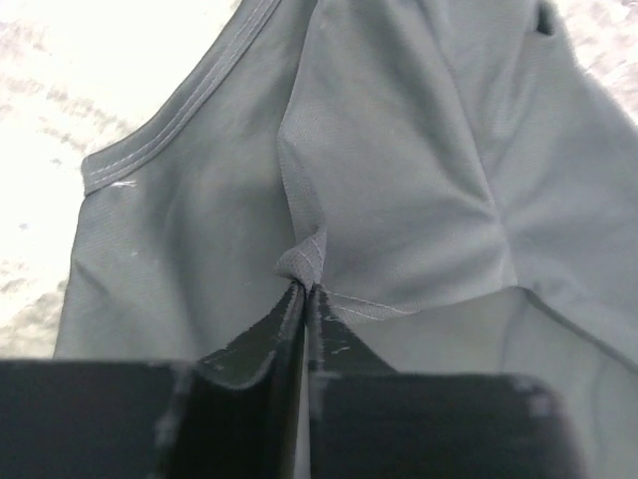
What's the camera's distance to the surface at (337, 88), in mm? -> 192 millimeters
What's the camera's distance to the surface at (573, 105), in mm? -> 233 millimeters
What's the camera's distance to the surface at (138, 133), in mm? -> 174 millimeters
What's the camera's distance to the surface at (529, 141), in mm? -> 231 millimeters
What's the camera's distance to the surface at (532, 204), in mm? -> 240 millimeters
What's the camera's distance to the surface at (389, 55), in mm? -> 190 millimeters
